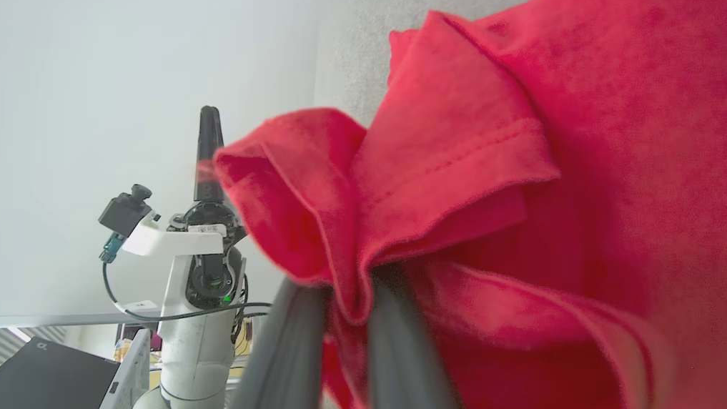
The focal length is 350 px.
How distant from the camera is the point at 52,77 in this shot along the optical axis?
73.1 centimetres

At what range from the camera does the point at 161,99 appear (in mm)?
796

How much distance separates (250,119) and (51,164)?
0.486 m

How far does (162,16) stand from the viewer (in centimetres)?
77.8

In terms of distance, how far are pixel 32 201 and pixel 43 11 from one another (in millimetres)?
439

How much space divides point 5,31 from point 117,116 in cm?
26.8

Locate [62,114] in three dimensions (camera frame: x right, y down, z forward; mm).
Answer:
(-719, -215, 765)

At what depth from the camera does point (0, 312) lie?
2.672 feet

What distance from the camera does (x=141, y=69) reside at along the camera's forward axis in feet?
2.507

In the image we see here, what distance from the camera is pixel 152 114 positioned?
0.790 meters

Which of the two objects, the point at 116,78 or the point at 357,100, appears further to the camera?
the point at 116,78

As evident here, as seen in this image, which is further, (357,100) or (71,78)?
(71,78)

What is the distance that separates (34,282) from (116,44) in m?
0.634

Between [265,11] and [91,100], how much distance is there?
49.4cm

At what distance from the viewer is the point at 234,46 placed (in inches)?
33.47

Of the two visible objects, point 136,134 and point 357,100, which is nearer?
point 357,100

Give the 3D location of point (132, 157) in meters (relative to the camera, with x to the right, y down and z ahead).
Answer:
(-0.558, -0.114, 0.799)

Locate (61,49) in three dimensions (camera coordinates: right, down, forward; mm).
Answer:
(-675, -345, 703)

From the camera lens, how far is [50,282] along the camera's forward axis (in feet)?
2.720

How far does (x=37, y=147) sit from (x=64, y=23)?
29.7 cm

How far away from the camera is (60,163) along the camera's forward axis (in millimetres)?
780
